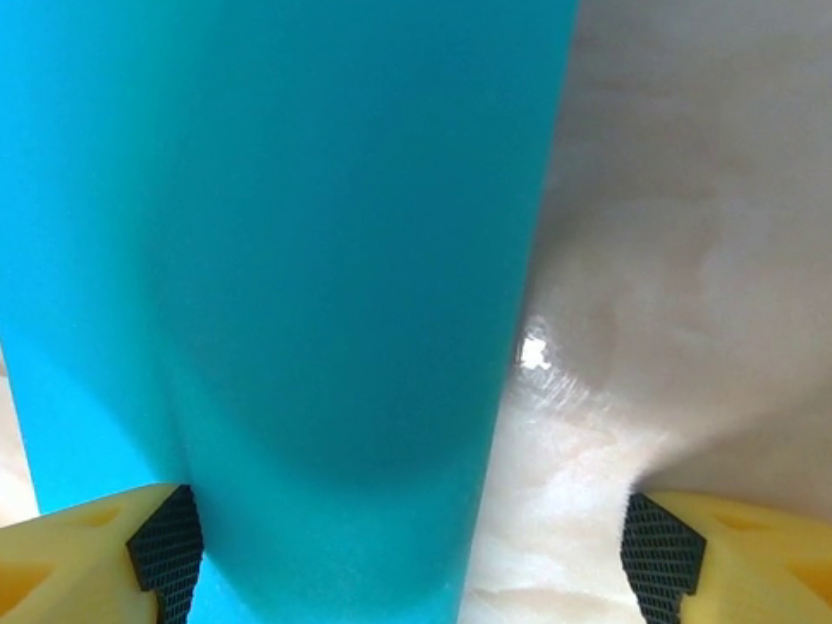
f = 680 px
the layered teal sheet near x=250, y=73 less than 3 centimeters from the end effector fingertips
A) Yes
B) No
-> B)
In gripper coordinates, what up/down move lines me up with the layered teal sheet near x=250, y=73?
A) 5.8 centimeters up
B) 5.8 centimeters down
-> A)
